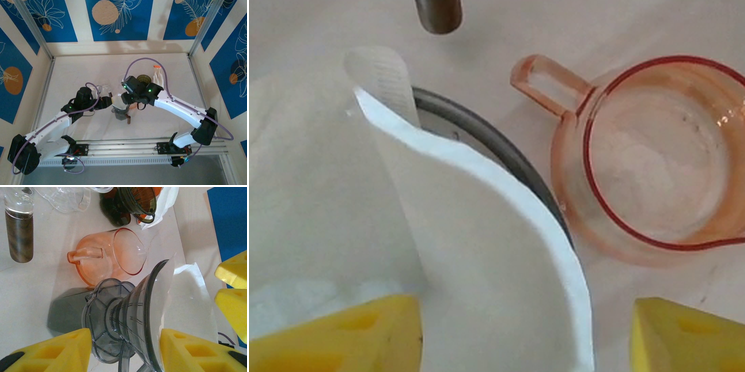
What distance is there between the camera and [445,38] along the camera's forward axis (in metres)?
0.298

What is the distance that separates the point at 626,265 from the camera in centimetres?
28.4

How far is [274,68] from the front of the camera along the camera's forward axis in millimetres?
310

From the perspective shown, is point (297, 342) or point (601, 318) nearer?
point (297, 342)

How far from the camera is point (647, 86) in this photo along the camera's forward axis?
284mm

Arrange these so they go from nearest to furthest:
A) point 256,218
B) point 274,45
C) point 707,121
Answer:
point 256,218 < point 707,121 < point 274,45

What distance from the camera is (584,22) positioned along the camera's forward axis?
0.948 feet

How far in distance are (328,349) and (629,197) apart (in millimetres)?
230

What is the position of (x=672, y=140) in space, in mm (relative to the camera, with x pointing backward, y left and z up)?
(-282, -94, 24)

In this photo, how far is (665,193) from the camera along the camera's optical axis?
0.924 ft

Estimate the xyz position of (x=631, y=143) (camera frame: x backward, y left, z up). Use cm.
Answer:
(-28.4, -7.3, 2.3)

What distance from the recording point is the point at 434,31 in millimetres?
262

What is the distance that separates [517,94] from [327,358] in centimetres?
23.3

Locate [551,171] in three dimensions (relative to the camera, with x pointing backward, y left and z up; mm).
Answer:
(-290, -30, 8)

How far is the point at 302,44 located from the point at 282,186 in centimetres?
20.7

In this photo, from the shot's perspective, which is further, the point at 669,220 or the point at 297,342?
the point at 669,220

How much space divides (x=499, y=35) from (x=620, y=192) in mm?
109

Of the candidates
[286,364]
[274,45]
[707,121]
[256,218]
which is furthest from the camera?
[274,45]

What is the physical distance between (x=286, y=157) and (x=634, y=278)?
8.10 inches

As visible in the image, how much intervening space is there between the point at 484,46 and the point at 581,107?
0.098 meters

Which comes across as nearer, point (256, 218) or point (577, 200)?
point (256, 218)

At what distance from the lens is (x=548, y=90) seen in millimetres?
223

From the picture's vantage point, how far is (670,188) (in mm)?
281
